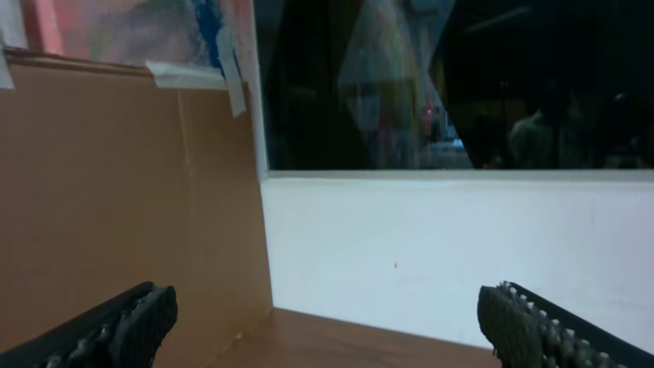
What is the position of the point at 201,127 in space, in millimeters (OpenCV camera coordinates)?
(-268, -121, 694)

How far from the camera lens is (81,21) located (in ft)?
1.65

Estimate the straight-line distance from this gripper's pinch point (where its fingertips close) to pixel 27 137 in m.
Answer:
0.53

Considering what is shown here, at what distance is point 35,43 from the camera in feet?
1.49

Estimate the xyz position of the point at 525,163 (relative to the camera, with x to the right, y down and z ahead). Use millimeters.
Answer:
(383, -43, 645)

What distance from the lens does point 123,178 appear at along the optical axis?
0.55 m

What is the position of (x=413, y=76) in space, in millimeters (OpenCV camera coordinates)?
(177, -231, 703)

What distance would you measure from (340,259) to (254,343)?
28.1cm

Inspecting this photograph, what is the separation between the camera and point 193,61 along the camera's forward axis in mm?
686

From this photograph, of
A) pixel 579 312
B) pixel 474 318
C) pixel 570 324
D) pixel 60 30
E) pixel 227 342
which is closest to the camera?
pixel 570 324

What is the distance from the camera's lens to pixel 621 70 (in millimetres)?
563

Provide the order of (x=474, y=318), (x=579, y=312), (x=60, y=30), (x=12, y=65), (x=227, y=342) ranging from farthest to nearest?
(x=227, y=342)
(x=474, y=318)
(x=579, y=312)
(x=60, y=30)
(x=12, y=65)

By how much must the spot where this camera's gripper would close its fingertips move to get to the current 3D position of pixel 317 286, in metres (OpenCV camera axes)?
(-0.031, 0.227, 0.753)

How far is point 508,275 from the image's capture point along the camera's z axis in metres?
0.66

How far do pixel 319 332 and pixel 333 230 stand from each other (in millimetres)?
250

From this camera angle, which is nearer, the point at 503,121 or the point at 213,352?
the point at 503,121

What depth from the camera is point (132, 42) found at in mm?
571

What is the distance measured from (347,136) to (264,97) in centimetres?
25.1

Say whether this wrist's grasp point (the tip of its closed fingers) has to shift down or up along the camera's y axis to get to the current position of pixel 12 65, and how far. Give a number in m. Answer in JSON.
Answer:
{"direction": "up", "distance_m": 0.187}

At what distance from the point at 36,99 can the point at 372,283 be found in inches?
27.43

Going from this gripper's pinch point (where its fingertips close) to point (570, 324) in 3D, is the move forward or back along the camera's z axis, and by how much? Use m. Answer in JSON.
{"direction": "back", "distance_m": 0.025}

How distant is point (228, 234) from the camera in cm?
75.9

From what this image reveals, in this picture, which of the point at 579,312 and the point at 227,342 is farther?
the point at 227,342

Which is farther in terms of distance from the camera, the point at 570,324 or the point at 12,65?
the point at 12,65

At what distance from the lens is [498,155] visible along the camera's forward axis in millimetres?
663

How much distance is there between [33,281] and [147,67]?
375 mm

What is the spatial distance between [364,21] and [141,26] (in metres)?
0.44
